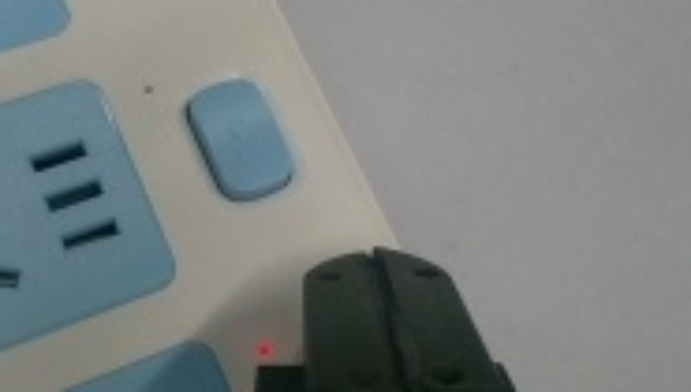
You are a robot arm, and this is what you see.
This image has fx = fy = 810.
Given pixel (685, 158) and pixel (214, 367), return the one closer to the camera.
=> pixel (214, 367)
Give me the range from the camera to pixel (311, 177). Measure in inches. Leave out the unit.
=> 4.8
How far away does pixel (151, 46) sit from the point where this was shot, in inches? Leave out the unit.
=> 4.9
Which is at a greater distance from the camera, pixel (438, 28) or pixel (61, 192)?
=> pixel (438, 28)
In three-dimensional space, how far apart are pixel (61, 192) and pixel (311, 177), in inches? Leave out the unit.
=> 1.4
